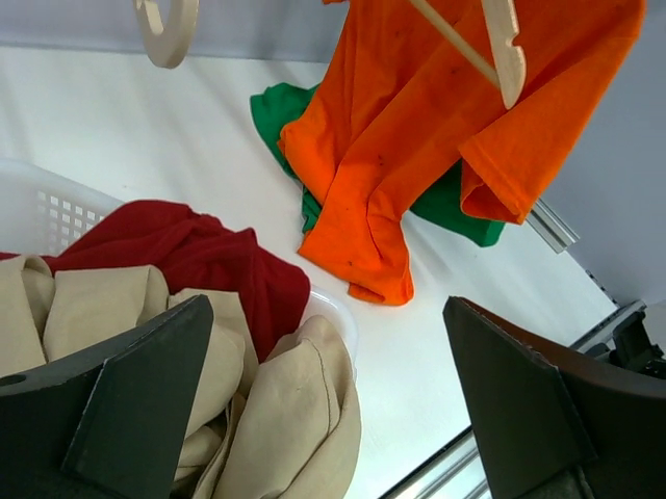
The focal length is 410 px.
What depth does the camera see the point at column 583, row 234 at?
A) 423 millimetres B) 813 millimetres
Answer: B)
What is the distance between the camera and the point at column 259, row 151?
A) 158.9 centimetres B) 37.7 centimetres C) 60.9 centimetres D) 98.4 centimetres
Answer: C)
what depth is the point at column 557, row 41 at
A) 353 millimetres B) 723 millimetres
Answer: A)
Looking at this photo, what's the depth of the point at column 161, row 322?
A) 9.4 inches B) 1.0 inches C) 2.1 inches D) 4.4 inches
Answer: D)
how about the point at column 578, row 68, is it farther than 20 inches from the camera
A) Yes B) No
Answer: B)
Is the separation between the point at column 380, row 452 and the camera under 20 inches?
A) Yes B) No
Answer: A)
